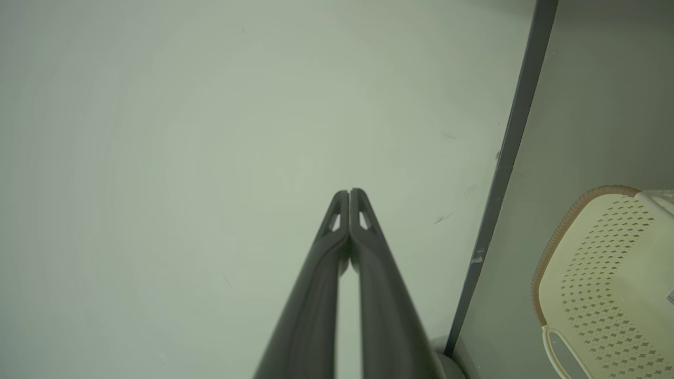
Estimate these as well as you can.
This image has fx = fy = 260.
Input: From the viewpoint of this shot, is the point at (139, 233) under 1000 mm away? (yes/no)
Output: Yes.
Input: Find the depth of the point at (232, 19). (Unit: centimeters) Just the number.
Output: 39.9
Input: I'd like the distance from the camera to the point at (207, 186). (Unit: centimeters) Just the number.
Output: 56.1
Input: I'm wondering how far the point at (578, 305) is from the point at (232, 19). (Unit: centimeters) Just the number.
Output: 71.4
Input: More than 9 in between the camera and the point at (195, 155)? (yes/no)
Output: Yes.
